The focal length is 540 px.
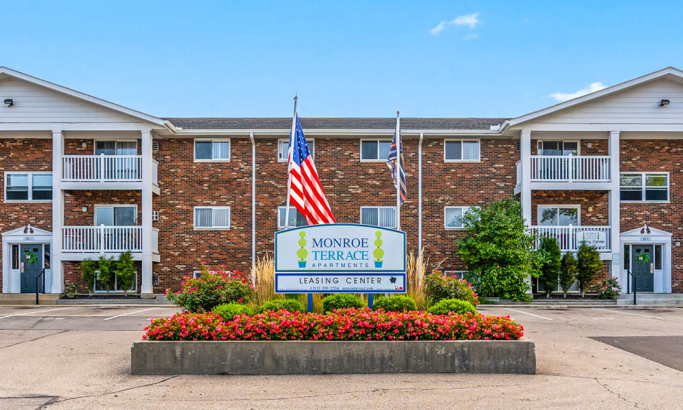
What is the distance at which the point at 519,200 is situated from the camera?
20.6 meters

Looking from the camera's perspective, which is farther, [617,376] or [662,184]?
[662,184]

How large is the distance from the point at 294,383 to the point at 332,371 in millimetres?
654

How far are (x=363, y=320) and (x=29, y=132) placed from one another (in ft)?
59.3

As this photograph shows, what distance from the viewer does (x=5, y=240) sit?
2050 cm

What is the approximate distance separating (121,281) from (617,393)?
1704 cm

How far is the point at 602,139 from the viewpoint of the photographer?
21.0 m

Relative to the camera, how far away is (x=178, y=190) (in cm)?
2103

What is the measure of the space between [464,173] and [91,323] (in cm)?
1396

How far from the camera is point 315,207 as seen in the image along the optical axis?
12.3 m

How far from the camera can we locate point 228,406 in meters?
6.06

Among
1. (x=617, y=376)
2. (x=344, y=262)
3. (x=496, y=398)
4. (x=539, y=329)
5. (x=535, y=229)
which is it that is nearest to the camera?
(x=496, y=398)

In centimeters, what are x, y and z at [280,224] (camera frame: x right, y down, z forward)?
(-236, 75, 2102)

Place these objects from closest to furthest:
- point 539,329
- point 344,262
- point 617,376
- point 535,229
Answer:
point 617,376, point 344,262, point 539,329, point 535,229

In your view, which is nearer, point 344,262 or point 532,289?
point 344,262

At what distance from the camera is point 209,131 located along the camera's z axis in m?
20.6

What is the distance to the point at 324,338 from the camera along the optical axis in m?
7.75

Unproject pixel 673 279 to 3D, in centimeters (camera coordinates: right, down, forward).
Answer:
(1252, 282, 2053)

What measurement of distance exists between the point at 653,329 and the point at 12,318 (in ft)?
52.8

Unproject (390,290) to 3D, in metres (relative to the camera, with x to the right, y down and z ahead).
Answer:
(0.79, 1.37, 8.77)

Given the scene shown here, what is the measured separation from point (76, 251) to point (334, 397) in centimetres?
1640

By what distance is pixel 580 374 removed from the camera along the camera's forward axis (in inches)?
297

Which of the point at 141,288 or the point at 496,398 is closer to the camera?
the point at 496,398
